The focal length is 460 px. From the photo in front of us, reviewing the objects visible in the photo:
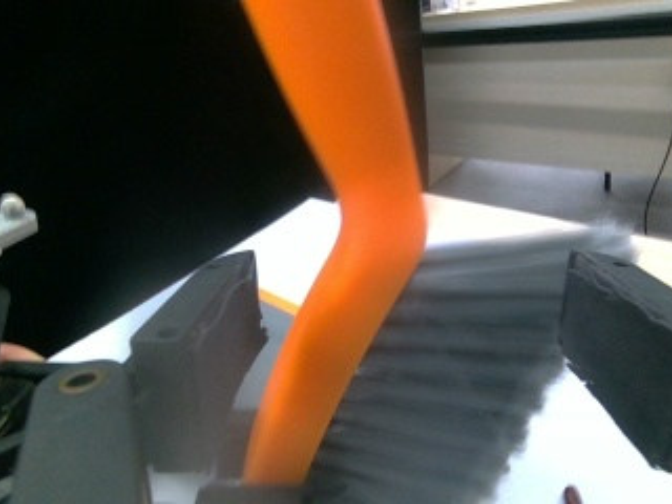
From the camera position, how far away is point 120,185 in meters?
0.730

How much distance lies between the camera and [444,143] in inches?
64.02

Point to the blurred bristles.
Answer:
(450, 358)

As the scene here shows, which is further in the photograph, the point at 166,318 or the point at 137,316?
the point at 137,316

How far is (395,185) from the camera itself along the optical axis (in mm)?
82

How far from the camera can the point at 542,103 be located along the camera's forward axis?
4.357 feet

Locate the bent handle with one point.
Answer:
(345, 261)

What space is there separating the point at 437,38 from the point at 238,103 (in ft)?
1.961

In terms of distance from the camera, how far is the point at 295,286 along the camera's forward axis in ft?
1.430

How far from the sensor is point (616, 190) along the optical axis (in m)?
1.655

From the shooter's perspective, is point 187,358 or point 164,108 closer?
point 187,358

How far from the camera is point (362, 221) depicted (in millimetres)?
83

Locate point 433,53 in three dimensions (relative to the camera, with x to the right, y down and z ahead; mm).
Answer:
(324, -656, 1482)

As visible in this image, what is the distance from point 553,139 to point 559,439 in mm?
1323

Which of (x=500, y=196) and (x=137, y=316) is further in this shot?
(x=500, y=196)

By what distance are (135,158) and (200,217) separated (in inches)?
6.31

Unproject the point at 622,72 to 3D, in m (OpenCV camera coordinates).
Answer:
(0.759, -0.476, 1.147)

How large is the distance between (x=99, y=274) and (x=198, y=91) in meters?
0.355

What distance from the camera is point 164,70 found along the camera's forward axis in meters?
0.767
